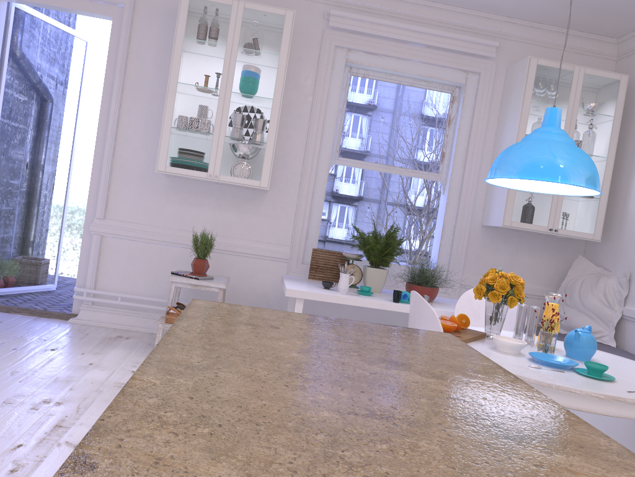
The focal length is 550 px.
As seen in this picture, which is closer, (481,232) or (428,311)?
(428,311)

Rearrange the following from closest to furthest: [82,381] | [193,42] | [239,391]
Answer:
[239,391] → [82,381] → [193,42]

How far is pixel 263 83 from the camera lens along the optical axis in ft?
13.1

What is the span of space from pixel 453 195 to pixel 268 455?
428cm

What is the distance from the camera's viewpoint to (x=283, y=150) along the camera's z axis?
4413 mm

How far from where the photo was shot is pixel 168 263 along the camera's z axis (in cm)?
437

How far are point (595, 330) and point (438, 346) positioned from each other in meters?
3.49

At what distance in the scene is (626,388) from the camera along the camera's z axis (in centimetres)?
205

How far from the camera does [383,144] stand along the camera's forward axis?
15.2ft

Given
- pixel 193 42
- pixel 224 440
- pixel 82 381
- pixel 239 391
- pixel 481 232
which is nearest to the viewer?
pixel 224 440

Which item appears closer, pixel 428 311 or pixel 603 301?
pixel 428 311

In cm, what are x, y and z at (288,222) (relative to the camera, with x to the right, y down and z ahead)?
(-23, -13, 445)

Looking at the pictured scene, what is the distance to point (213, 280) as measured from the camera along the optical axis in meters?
3.91

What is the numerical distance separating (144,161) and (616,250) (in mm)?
3761

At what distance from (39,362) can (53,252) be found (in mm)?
2229

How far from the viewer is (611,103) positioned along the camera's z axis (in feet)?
14.0

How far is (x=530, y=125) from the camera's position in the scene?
4201 millimetres

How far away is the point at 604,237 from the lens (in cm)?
447

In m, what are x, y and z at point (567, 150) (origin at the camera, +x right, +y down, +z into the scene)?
(1.18, -0.42, 2.61)

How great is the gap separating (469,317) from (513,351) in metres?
1.00

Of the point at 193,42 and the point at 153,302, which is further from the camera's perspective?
the point at 153,302

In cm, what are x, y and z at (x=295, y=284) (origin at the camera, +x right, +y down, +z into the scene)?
(-15, 31, 374)

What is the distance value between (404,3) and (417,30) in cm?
27
